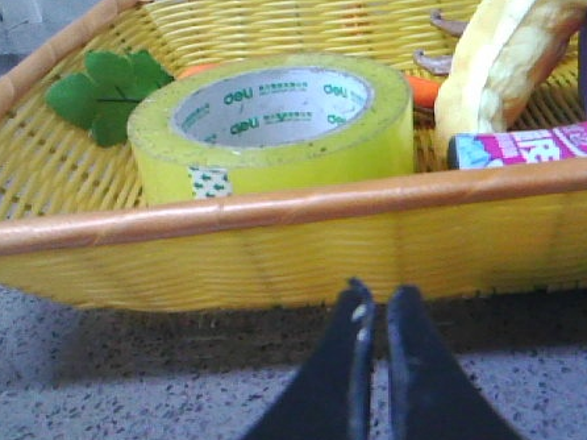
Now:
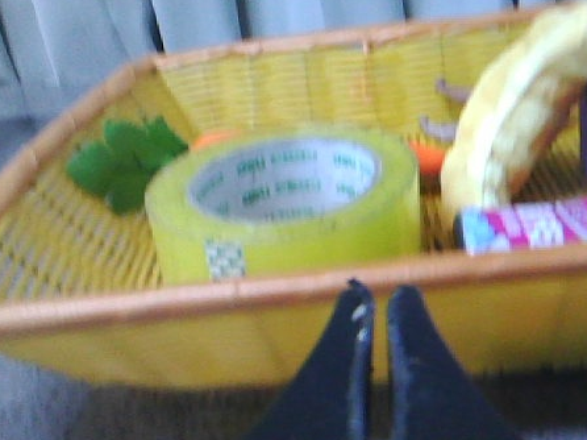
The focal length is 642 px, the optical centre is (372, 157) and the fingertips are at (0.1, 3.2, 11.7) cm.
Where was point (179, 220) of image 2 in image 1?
[163, 148]
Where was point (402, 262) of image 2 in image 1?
[393, 183]
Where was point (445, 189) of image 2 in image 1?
[439, 116]
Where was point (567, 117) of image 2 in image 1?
[566, 46]
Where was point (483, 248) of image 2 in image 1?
[478, 167]
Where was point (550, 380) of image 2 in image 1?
[544, 299]
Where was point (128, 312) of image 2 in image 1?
[106, 230]
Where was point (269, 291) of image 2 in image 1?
[254, 210]
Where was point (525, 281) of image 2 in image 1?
[522, 196]
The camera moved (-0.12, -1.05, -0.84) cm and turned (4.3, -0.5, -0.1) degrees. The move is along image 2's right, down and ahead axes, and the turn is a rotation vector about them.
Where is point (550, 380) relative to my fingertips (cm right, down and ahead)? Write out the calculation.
In image 1: (544, 299)
Lens distortion: small, but the point shifts too little to triangulate reliably
Depth by eye ≈ 22.4 cm
Right of the camera = (x - centre x) · depth / focal length = (550 - 372) · 22.4 / 642 = 6.2 cm
Down from the camera = (y - centre y) · depth / focal length = (380 - 157) · 22.4 / 642 = 7.8 cm
From the fingertips = (right, down, depth) - fingertips = (6.2, 7.8, 22.4) - (0.1, 3.2, 11.7) = (6.1, 4.6, 10.7) cm
If I closed now, would that point be between the fingertips? no
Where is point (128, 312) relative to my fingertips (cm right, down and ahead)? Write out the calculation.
In image 1: (106, 230)
Lens distortion: small
Without the rotation = (106, 230) rotated by (-4.3, 0.5, 0.1) degrees = (109, 278)
Parallax in y = 278 - 312 = -34 px
Pixels from centre = 278 - 157 = 121 px
Depth = (focal length · move down - pixels from centre · move ahead) / parallax = (642 · (-1.05) - 121 · (-0.84)) / (-34) = (-674.1 - (-101.64)) / (-34) = -572.46 / (-34) = 16.8 cm
Right of the camera = (x - centre x) · depth / focal length = (128 - 372) · 16.8 / 642 = -6.4 cm
Down from the camera = (y - centre y) · depth / focal length = (312 - 157) · 16.8 / 642 = 4.1 cm
From the fingertips = (right, down, depth) - fingertips = (-6.4, 4.1, 16.8) - (0.1, 3.2, 11.7) = (-6.5, 0.9, 5.1) cm
If I closed now, would that point be between the fingertips? no
